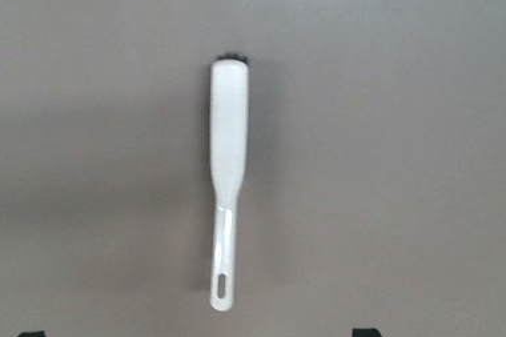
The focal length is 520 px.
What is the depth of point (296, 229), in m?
0.645
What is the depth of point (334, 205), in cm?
63.7
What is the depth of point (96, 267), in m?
0.663
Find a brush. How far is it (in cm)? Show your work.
Position in the image: (228, 169)
Opposite edges: (229, 56), (229, 309)
Apparent size = 309 - 56 = 253 px
True size ≈ 28.7 cm
Distance = focal length * true size / apparent size = 520 * 28.7 / 253 = 59.0 cm
